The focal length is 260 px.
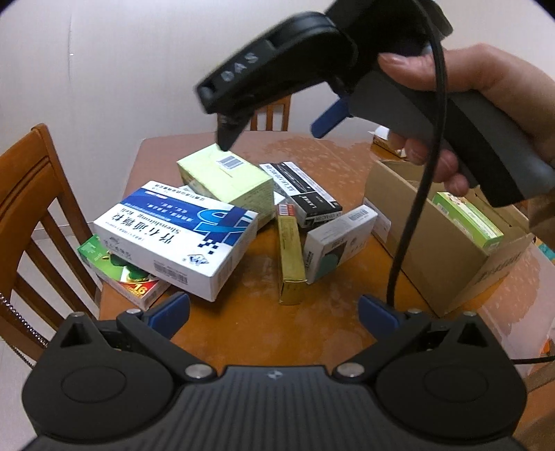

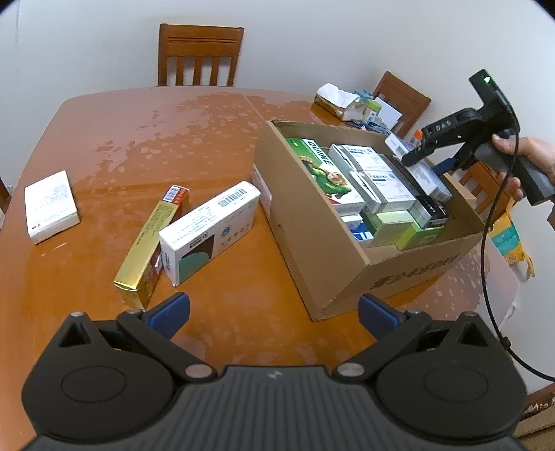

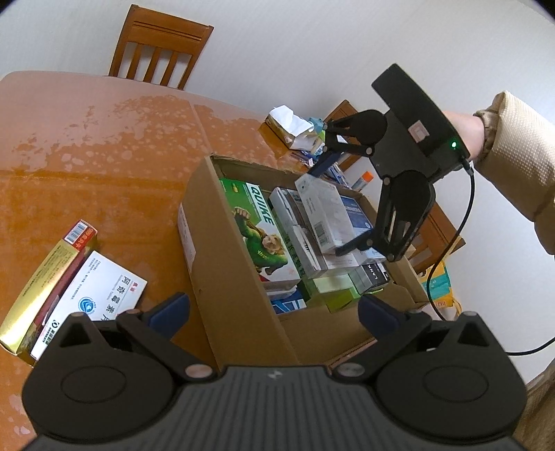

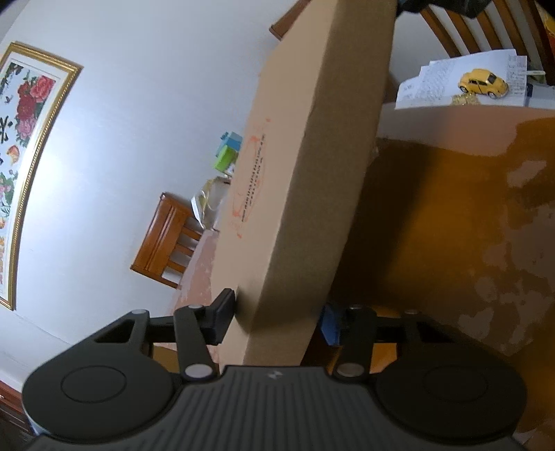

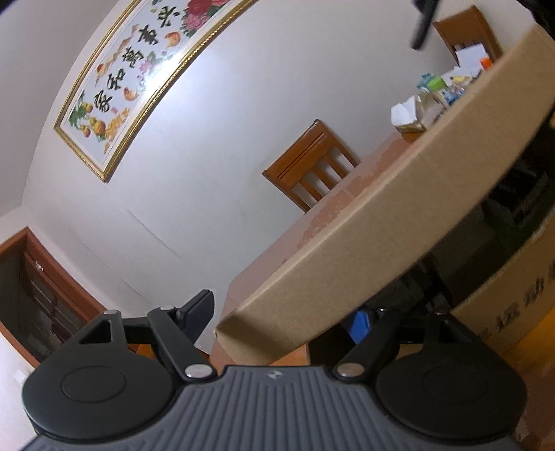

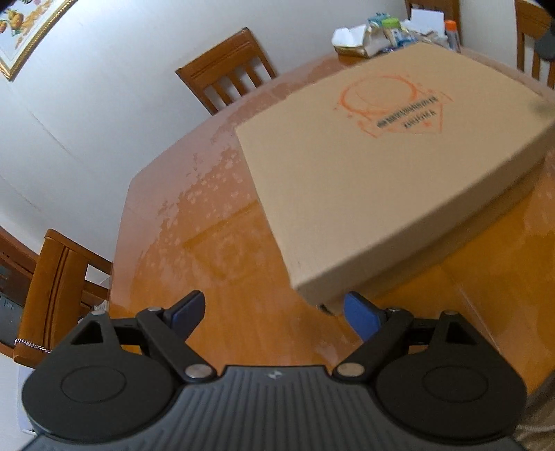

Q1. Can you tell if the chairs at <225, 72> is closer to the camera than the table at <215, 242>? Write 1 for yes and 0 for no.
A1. 0

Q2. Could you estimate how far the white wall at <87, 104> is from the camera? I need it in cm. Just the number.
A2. 90.0

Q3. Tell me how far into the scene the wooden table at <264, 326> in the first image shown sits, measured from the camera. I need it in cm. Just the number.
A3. 24.4

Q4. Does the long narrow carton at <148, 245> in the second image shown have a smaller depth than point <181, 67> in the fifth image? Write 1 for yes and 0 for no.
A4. 1

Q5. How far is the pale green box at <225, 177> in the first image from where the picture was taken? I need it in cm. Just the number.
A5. 30.5

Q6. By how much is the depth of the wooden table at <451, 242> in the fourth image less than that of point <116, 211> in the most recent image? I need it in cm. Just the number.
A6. 126.8

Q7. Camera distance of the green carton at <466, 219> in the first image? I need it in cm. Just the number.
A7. 38.1

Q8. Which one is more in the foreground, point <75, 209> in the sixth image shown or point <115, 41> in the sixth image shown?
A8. point <115, 41> in the sixth image shown

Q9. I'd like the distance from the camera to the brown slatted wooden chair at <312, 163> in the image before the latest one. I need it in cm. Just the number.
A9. 117.3

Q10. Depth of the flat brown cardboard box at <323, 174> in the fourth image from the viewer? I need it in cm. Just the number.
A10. 9.5

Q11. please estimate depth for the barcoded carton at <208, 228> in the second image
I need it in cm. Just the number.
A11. 22.3

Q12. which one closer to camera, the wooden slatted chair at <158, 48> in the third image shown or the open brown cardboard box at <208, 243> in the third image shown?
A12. open brown cardboard box

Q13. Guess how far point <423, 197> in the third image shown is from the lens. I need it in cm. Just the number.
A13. 20.1

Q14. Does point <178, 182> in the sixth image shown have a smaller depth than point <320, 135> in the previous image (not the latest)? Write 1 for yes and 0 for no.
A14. 1

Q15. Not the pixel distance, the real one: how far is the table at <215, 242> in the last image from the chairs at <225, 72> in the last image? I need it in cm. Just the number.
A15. 97.8

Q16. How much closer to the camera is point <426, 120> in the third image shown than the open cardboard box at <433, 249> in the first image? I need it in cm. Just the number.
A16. 12.0

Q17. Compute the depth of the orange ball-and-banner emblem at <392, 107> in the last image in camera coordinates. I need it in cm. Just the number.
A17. 16.6

